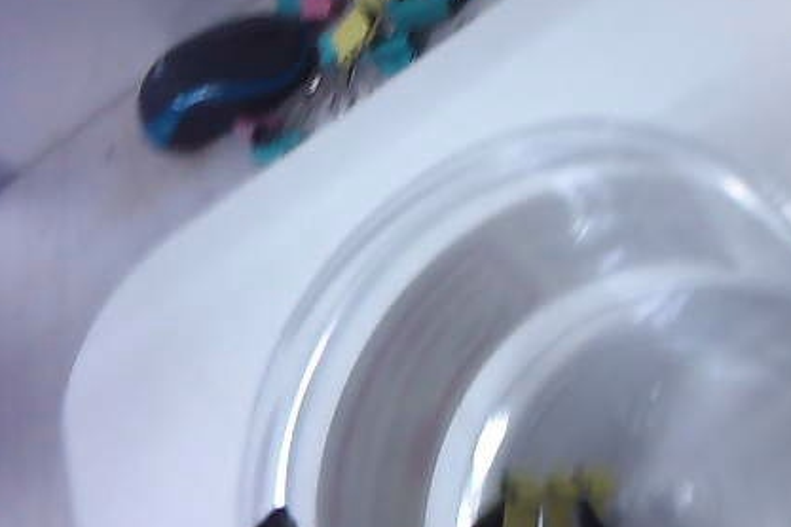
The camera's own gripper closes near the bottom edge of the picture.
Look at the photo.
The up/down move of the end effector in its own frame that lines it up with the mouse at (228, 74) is 9.2 centimeters down.
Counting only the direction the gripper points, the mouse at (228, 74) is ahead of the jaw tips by 31.5 centimeters.
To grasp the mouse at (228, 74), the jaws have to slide left.
